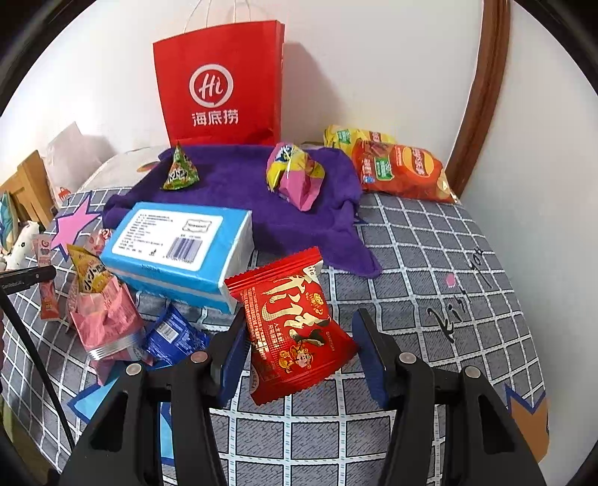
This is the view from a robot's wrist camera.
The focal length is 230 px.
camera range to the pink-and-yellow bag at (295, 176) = 29 centimetres
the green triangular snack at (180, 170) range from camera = 31 centimetres
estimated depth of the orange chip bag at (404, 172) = 34 centimetres
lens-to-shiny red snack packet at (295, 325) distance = 10 centimetres
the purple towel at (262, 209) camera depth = 31 centimetres
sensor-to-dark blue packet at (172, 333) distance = 17 centimetres
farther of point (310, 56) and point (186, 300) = Point (310, 56)
